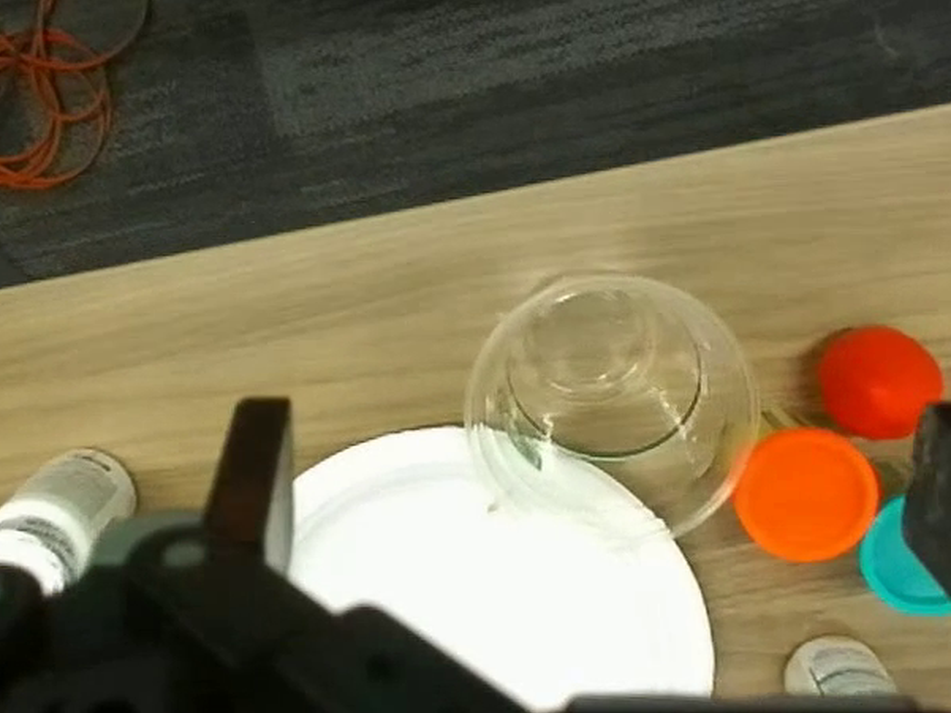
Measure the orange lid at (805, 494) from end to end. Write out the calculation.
Physical size ≈ 5.1 cm
Edge pixels: (746, 465), (868, 525)
Size in the image = √((868 - 746)² + (525 - 465)²) = 136 px
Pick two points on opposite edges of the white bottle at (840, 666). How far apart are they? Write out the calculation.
Physical size ≈ 4.0 cm
Edge pixels: (787, 666), (883, 666)
Size in the image = 883 - 787 = 96 px
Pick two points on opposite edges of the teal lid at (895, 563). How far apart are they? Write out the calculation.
Physical size ≈ 4.2 cm
Edge pixels: (875, 520), (920, 615)
Size in the image = √((920 - 875)² + (615 - 520)²) = 105 px
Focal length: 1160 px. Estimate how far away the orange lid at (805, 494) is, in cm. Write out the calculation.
Distance from the camera = focal length · physical size / size in the image = 1160 · 5.1 / 136 = 43.5 cm
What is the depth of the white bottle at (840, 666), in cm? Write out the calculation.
Distance from the camera = focal length · physical size / size in the image = 1160 · 4.0 / 96 = 48.3 cm
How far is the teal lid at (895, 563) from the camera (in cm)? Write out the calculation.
Distance from the camera = focal length · physical size / size in the image = 1160 · 4.2 / 105 = 46.4 cm
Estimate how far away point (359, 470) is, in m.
0.49
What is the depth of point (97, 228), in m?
1.63
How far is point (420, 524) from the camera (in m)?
0.51
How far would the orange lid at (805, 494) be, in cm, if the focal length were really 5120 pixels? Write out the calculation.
Distance from the camera = focal length · physical size / size in the image = 5120 · 5.1 / 136 = 192.0 cm
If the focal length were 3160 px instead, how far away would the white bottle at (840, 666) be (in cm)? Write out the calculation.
Distance from the camera = focal length · physical size / size in the image = 3160 · 4.0 / 96 = 131.7 cm
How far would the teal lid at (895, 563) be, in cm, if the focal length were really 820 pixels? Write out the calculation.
Distance from the camera = focal length · physical size / size in the image = 820 · 4.2 / 105 = 32.8 cm
